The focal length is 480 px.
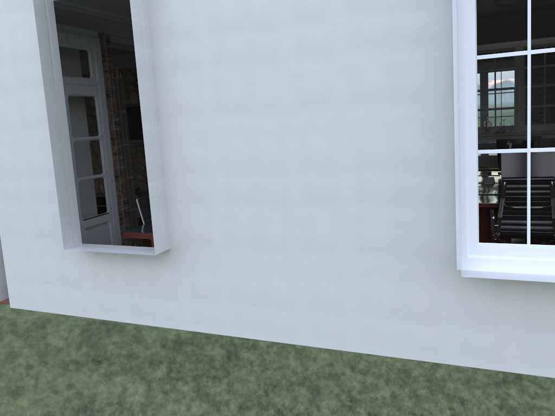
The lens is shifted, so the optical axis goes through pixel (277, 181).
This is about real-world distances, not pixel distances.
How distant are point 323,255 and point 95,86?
11.4 feet

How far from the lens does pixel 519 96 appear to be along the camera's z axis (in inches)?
313

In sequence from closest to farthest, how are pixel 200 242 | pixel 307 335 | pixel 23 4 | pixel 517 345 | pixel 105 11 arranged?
pixel 517 345
pixel 307 335
pixel 200 242
pixel 23 4
pixel 105 11

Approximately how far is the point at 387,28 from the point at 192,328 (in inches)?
108

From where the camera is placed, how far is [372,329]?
3.36 metres

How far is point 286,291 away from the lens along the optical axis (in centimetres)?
357

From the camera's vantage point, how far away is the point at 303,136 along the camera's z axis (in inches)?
132

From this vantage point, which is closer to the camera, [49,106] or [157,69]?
[157,69]

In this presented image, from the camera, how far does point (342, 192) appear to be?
3303mm

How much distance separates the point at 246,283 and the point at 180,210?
78cm

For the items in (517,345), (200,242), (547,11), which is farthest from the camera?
(547,11)

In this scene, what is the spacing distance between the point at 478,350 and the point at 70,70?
16.4 feet

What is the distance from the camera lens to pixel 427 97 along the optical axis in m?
3.00

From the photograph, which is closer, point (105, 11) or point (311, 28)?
point (311, 28)

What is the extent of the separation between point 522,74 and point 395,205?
6.04 meters

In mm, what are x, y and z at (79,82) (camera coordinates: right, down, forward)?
(-2128, -1068, 5169)

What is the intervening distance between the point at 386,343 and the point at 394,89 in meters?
1.73

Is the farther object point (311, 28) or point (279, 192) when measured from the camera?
point (279, 192)

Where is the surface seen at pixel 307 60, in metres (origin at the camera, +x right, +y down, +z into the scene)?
(0.20, -0.82, 3.27)

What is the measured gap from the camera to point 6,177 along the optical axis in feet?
14.9

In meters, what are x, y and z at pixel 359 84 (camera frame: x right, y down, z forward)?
(0.54, -0.64, 3.16)

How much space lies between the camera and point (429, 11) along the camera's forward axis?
2930 millimetres

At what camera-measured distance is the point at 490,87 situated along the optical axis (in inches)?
320
